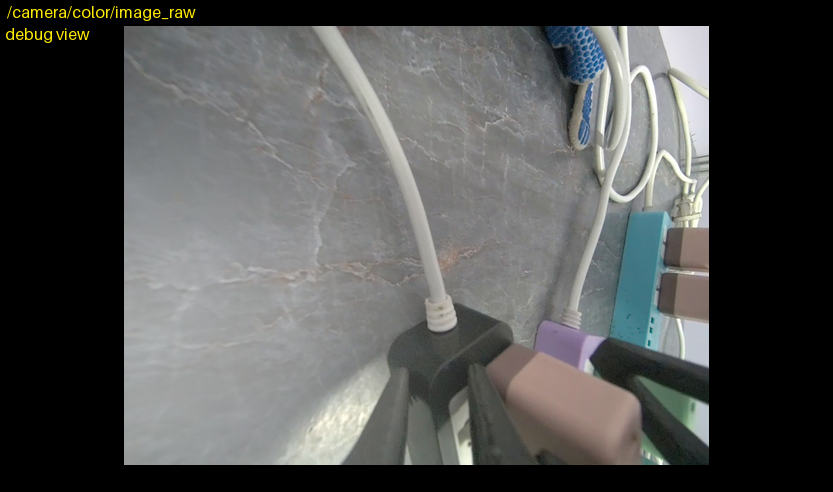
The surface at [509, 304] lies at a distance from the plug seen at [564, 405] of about 8.5 centimeters.
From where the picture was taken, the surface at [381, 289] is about 10.9 centimeters away.
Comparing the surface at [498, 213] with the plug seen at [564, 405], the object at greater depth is the surface at [498, 213].
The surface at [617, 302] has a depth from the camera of 25.7 centimeters.
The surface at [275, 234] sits 8.7 centimeters from the camera.
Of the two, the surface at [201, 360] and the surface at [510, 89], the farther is the surface at [510, 89].
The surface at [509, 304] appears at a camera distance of 15.7 centimeters.
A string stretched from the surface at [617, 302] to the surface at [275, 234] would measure 32.3 centimeters.
